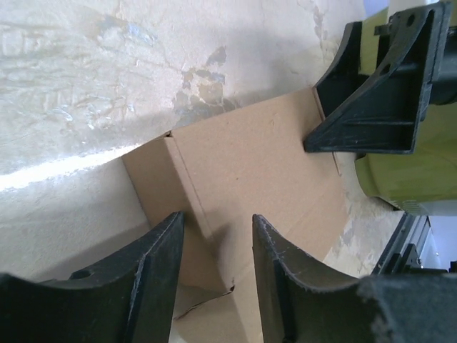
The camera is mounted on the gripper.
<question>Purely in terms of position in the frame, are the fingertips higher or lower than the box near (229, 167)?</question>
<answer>Lower</answer>
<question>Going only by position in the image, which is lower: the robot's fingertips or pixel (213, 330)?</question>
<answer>Pixel (213, 330)</answer>
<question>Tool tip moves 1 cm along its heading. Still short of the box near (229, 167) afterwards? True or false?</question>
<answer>True</answer>
